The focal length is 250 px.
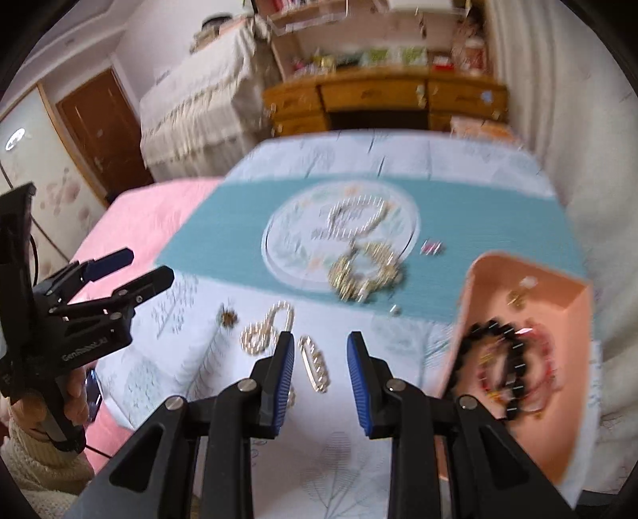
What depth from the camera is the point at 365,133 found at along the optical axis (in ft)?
1.523

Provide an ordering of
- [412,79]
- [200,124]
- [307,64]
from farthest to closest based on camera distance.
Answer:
[200,124]
[307,64]
[412,79]

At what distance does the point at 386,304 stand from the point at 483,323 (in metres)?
0.095

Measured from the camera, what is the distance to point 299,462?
0.502 ft

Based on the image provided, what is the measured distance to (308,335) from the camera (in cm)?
22.3

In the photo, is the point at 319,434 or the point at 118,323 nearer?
the point at 118,323

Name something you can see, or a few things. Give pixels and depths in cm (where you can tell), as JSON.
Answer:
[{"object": "peach tray", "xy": [478, 288], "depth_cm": 19.2}, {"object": "black bead bracelet", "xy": [495, 359]}, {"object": "brooch", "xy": [227, 317], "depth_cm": 25.7}, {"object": "pearl bracelet", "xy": [358, 215]}, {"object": "gold hair clip", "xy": [316, 363], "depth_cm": 20.4}, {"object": "tiny pink charm", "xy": [430, 247], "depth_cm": 24.3}]

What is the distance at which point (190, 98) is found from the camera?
115.3 cm

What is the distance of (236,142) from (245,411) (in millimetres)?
1504

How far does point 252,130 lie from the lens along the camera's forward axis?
1.194m

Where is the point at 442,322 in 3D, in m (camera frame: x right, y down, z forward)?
(0.108, 0.042, 0.195)

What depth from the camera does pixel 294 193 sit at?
0.375 meters

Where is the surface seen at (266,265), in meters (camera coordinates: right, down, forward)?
(-0.065, -0.011, 0.292)

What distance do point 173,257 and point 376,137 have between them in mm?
459

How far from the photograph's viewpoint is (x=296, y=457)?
15.6 cm

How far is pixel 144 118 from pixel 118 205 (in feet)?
3.433

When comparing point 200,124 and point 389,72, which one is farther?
point 200,124

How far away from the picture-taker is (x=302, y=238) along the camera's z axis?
11.99 inches
